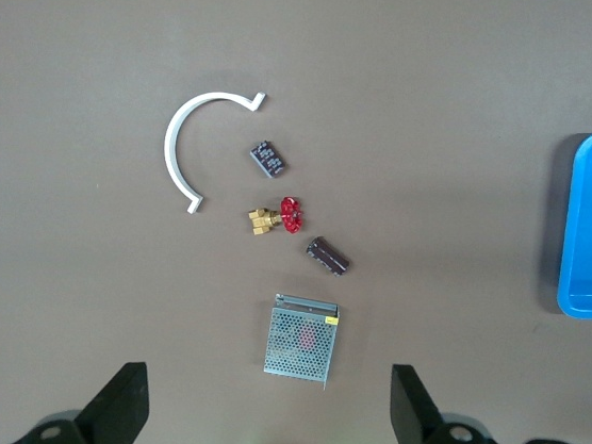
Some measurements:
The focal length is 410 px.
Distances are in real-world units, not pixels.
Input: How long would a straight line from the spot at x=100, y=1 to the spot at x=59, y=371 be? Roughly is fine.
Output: 593 millimeters.
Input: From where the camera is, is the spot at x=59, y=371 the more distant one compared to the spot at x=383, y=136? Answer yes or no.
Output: Yes.
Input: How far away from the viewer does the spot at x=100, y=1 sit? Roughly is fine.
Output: 574 millimeters.
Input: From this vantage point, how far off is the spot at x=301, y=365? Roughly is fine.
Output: 627 millimeters.
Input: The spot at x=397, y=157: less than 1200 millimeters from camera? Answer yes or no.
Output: Yes.
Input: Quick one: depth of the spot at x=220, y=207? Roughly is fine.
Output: 623 millimeters.
